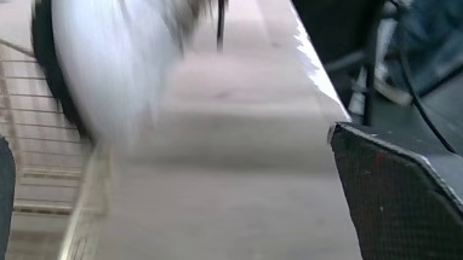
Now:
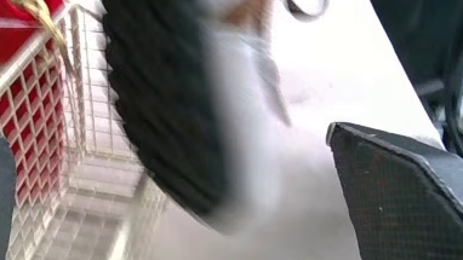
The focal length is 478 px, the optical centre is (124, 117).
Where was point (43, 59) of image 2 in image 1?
out of view
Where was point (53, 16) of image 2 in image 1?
out of view
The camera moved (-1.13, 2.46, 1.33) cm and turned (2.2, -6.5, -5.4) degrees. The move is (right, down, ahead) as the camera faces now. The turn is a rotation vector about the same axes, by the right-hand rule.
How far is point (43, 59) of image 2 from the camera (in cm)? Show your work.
Match in image 1: out of view, so can't triangulate
Depth by eye ≈ 24.4 cm
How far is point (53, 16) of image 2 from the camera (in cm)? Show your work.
Match in image 1: out of view, so can't triangulate
Depth by eye ≈ 25.7 cm
